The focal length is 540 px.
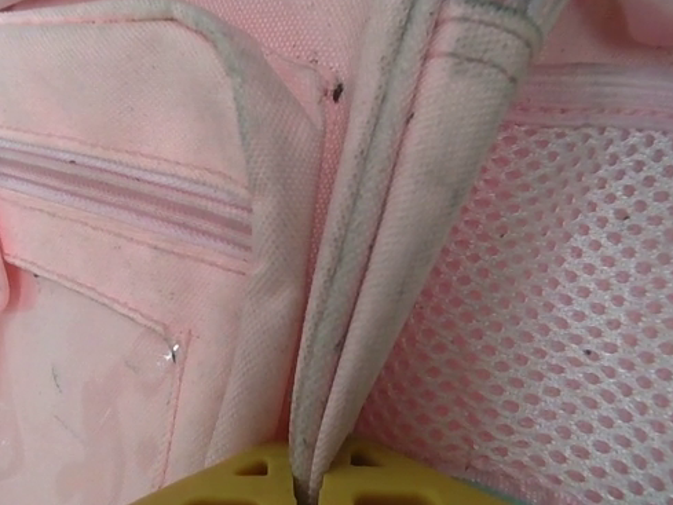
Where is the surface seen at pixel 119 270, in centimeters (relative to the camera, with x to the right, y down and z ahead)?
(-4.9, 0.4, 11.9)

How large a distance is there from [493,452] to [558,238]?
0.126 feet

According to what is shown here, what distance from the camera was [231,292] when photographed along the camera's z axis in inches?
3.87

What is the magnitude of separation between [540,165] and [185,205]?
6.5 cm

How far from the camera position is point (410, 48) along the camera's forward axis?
70 mm

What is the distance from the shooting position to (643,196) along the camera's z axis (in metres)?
0.091

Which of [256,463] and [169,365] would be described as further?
[169,365]

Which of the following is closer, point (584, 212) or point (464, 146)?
point (464, 146)

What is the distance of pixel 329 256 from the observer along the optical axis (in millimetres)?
77

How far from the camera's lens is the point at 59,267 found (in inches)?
5.22

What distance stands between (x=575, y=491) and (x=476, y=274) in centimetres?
3.8

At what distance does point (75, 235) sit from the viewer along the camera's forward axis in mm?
128

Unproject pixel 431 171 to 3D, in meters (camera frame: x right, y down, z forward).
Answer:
(0.012, -0.011, 0.072)

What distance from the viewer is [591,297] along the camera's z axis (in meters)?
0.092

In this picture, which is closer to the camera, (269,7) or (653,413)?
(653,413)

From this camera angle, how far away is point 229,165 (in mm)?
94

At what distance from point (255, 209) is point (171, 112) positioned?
3.2 cm

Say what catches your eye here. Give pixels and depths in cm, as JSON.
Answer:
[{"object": "backpack", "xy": [113, 213], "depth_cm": 11.7}]
